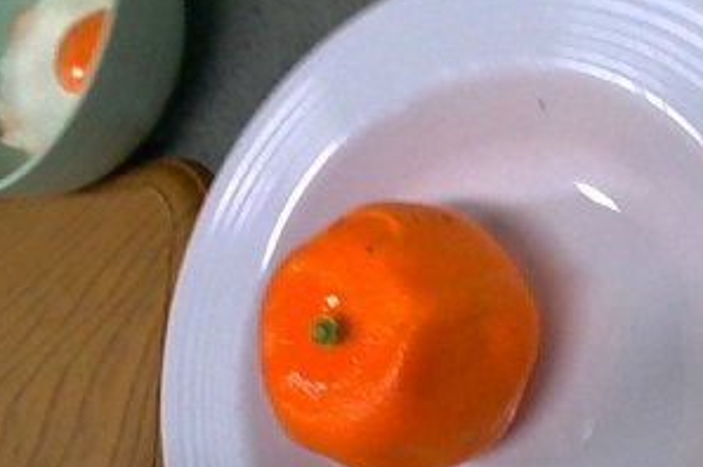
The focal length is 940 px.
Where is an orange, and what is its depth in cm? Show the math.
Location: (402, 321)
Endpoints: (260, 340), (539, 340)
Apparent span = 539 - 260 = 279 px
Physical span ~ 7.1 cm
Depth = focal length * physical span / apparent span = 940 * 7.1 / 279 = 23.9 cm
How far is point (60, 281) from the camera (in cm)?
37.2
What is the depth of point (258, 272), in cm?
29.3
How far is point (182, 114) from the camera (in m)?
0.37
